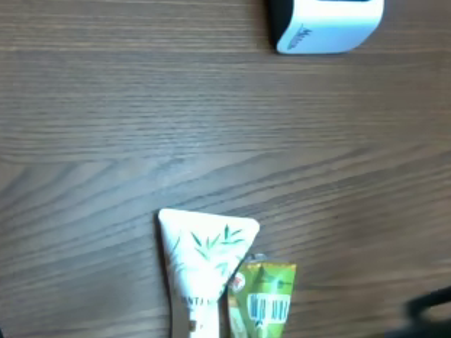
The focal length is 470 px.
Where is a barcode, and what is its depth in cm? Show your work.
Pixel: (269, 306)
Opposite edges: (248, 308), (287, 308)
Span in pixels = 287 - 248 = 39 px
Actual span: about 2.8 cm
Distance = focal length * actual span / span in pixels = 470 * 2.8 / 39 = 33.7 cm
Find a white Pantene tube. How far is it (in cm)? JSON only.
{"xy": [208, 240], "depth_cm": 35.5}
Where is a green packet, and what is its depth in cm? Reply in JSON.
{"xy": [263, 279], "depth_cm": 33.5}
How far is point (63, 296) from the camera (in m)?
0.344
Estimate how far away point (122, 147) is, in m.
0.373
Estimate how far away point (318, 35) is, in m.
0.405
